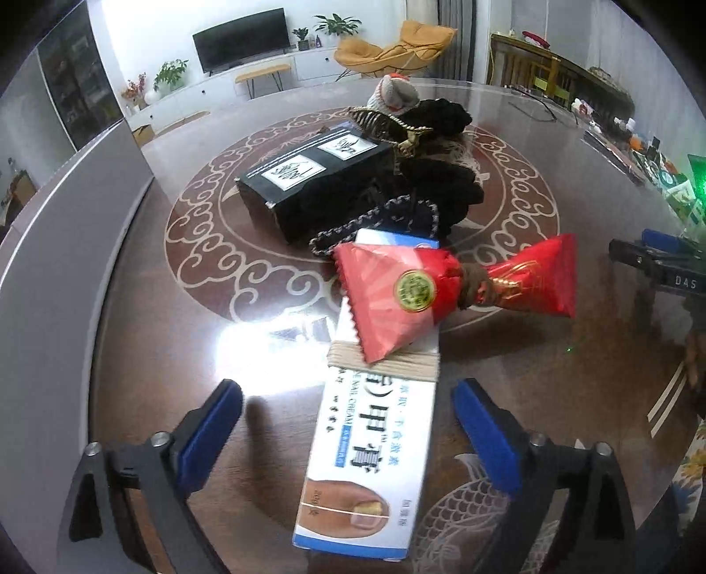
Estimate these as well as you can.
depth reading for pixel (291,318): 14.1 centimetres
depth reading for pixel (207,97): 166.9 centimetres
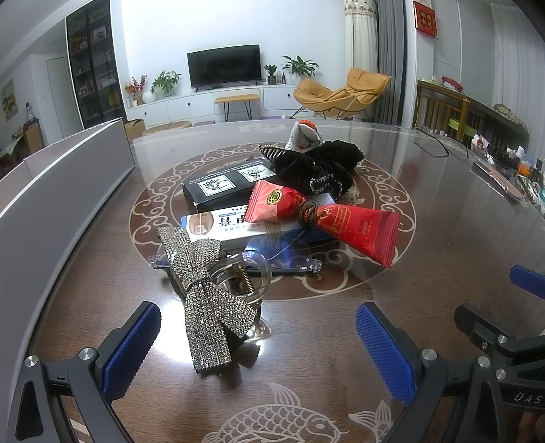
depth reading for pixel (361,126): 53.0 centimetres
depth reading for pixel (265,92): 233.3 centimetres
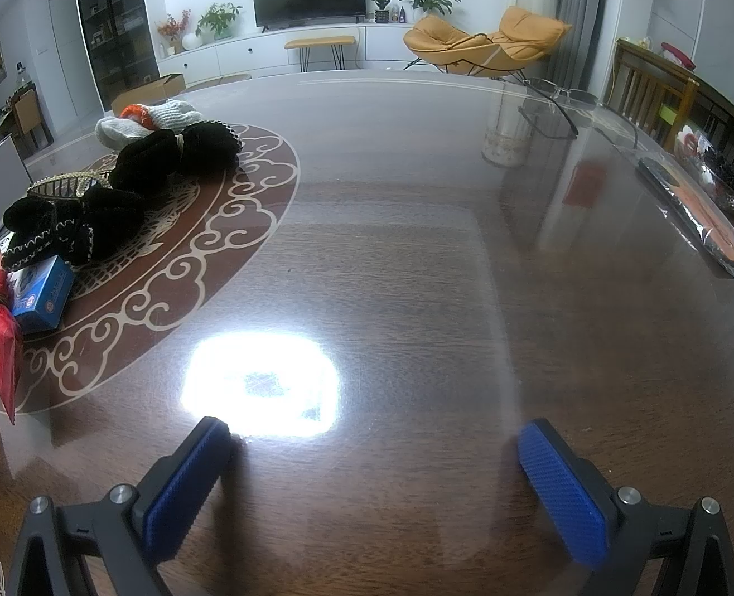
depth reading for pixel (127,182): 17.9 centimetres
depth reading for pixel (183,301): 14.8 centimetres
